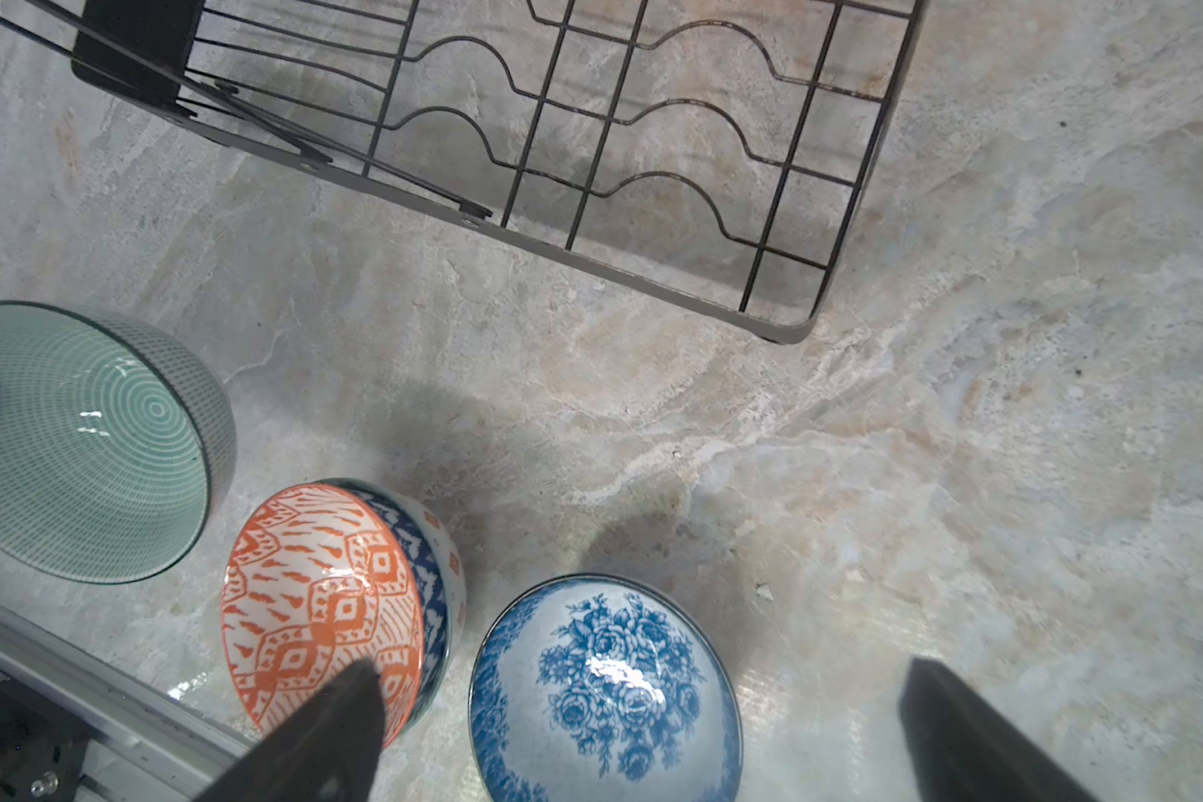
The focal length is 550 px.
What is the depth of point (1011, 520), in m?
0.243
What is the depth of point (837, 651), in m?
0.258
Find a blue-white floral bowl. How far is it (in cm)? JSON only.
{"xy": [601, 709], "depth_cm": 27.2}
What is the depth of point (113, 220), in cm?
37.5
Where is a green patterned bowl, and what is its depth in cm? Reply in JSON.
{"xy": [88, 480], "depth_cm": 24.6}
